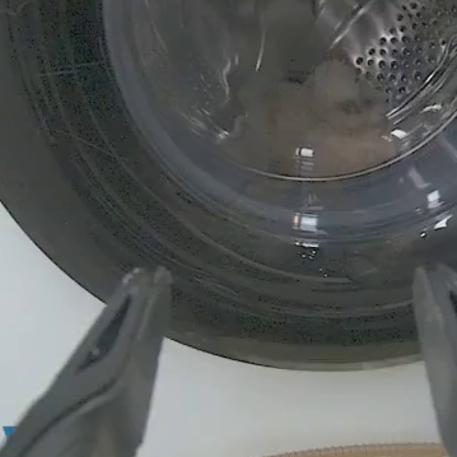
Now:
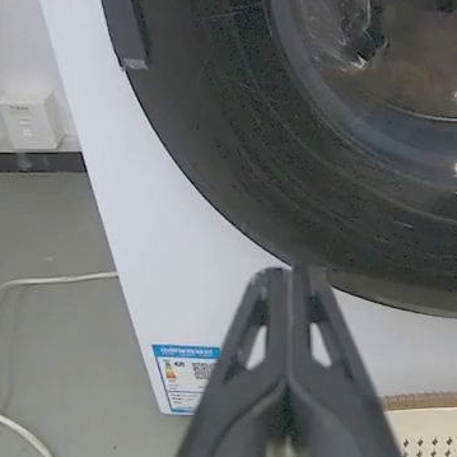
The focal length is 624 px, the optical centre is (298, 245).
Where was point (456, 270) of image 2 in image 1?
[311, 321]
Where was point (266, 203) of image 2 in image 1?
[116, 262]
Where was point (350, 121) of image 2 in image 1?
[201, 179]
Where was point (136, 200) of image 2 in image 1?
out of view
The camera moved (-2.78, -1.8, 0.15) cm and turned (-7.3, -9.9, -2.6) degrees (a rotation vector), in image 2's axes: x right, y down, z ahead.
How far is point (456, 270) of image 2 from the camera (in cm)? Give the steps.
In image 1: (311, 321)
Lens distortion: small
Without the rotation = (311, 321) rotated by (7.3, 9.9, 2.6) degrees = (418, 245)
Shift in x = 418 - 456 = -38 px
Pixels from centre = 418 - 298 = 120 px
Depth = (focal length * move right - pixels from centre * move ahead) / shift = (624 * (-2.78) - 120 * 0.15) / (-38) = (-1734.72 - 18) / (-38) = -1752.72 / (-38) = 46.1 cm
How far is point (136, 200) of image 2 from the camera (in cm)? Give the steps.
In image 1: out of view, so can't triangulate
Estimated depth ≈ 50.1 cm
